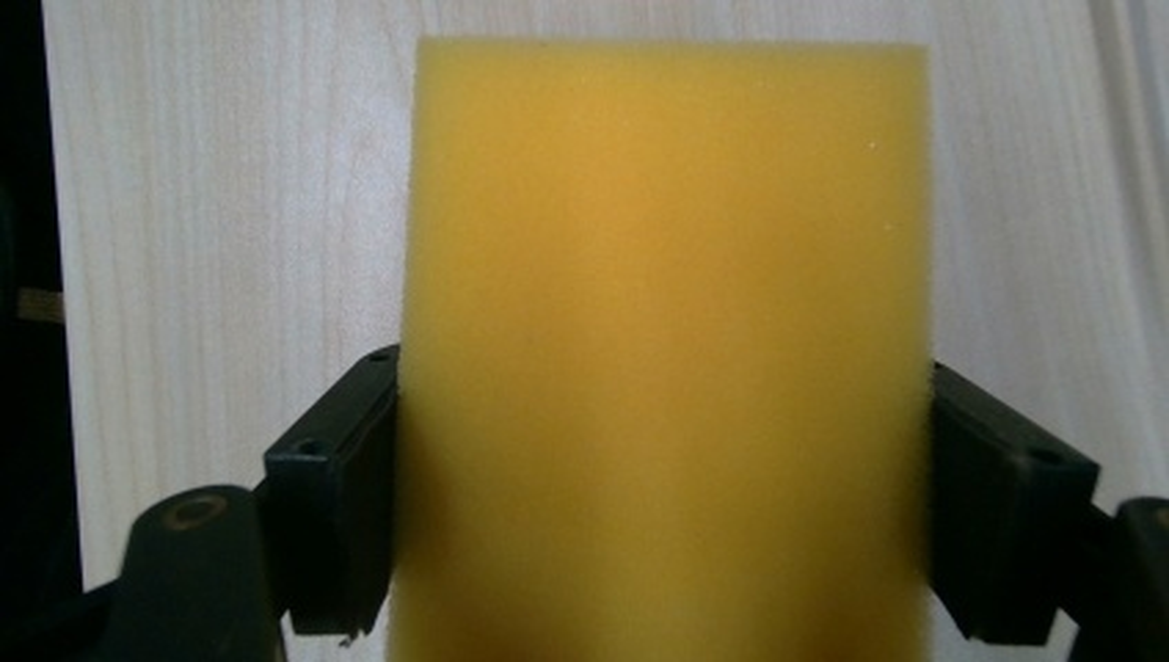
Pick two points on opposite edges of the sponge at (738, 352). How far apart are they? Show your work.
Physical span ≈ 6.5 cm
Edge pixels: (404, 349), (928, 355)
Span in the image = √((928 - 404)² + (355 - 349)²) = 524 px
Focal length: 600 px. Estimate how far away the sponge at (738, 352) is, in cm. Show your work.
Distance from the camera = focal length · physical span / span in the image = 600 · 6.5 / 524 = 7.4 cm
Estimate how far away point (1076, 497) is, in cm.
6.1
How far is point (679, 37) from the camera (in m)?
0.124
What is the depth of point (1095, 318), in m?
0.116
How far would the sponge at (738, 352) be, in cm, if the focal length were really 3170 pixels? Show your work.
Distance from the camera = focal length · physical span / span in the image = 3170 · 6.5 / 524 = 39.3 cm
